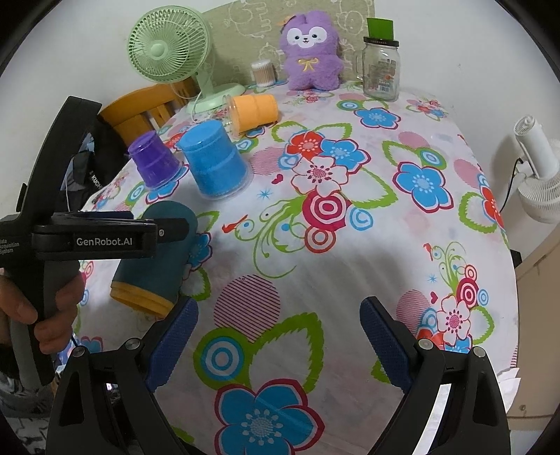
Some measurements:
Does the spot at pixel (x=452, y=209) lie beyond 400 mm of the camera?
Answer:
No
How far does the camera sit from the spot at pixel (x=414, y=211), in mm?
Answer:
191 mm
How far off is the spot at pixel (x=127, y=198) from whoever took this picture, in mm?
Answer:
312 mm
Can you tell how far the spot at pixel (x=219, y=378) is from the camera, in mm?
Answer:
143 mm
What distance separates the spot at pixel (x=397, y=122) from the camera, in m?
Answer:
0.287 m
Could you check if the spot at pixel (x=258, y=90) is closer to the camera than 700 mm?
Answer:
Yes
